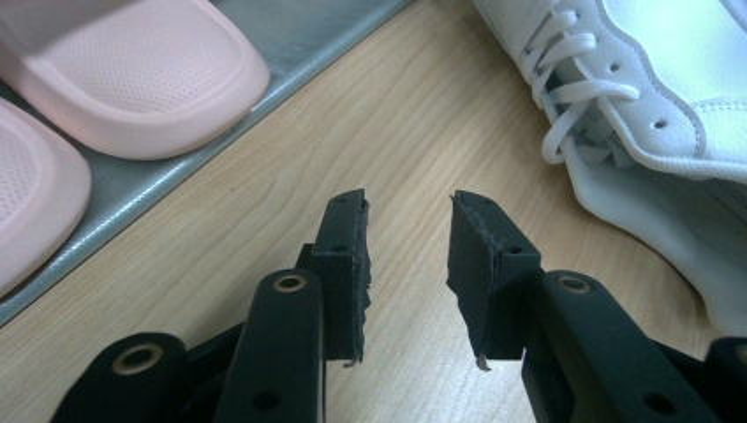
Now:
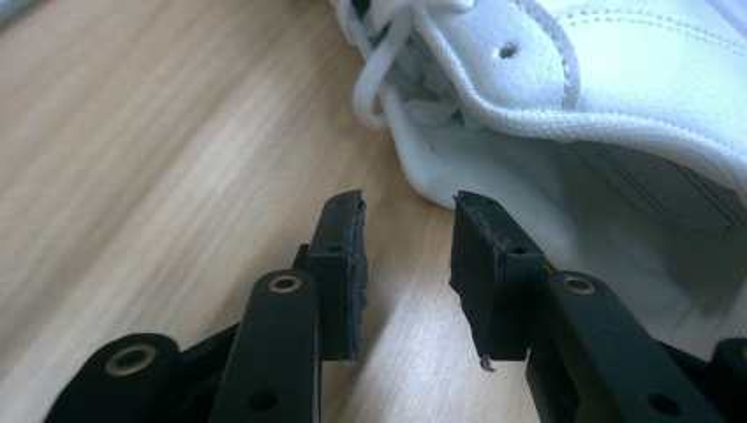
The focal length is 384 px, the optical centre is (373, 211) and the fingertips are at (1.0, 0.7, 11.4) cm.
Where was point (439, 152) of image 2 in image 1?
[599, 181]
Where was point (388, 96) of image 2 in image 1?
[566, 142]
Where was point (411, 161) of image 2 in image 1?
[582, 185]
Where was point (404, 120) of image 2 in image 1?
[576, 158]
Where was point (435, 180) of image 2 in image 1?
[596, 202]
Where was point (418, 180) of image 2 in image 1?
[586, 200]
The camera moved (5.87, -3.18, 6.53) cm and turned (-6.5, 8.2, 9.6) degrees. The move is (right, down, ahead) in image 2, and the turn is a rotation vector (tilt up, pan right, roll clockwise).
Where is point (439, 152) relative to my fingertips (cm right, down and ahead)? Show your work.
Match in image 1: (599, 181)
Lens distortion: small
Without the rotation = (599, 181) rotated by (6.5, -8.2, -9.6) degrees = (523, 109)
Parallax in x = 523 - 439 = 84 px
Pixels from centre = 523 - 373 = 150 px
Depth = (focal length · move right - pixels from centre · move ahead) / parallax = (384 · 5.87 - 150 · 6.53) / 84 = (2254.08 - 979.5) / 84 = 1274.58 / 84 = 15.2 cm
Right of the camera = (x - centre x) · depth / focal length = (439 - 373) · 15.2 / 384 = 2.6 cm
Down from the camera = (y - centre y) · depth / focal length = (152 - 211) · 15.2 / 384 = -2.3 cm
Offset = (right, down, depth) - fingertips = (2.6, -2.3, 15.2) - (1.0, 0.7, 11.4) = (1.6, -3.0, 3.8) cm
Between the fingers? no
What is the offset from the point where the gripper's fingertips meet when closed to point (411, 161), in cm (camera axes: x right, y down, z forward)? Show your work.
Match in image 1: (582, 185)
Lens distortion: small
Without the rotation = (582, 185) rotated by (6.5, -8.2, -9.6) degrees = (508, 115)
Parallax in x = 508 - 411 = 97 px
Pixels from centre = 508 - 373 = 135 px
Depth = (focal length · move right - pixels from centre · move ahead) / parallax = (384 · 5.87 - 135 · 6.53) / 97 = (2254.08 - 881.55) / 97 = 1372.53 / 97 = 14.1 cm
Right of the camera = (x - centre x) · depth / focal length = (411 - 373) · 14.1 / 384 = 1.4 cm
Down from the camera = (y - centre y) · depth / focal length = (161 - 211) · 14.1 / 384 = -1.8 cm
Offset = (right, down, depth) - fingertips = (1.4, -1.8, 14.1) - (1.0, 0.7, 11.4) = (0.4, -2.5, 2.7) cm
Between the fingers? no
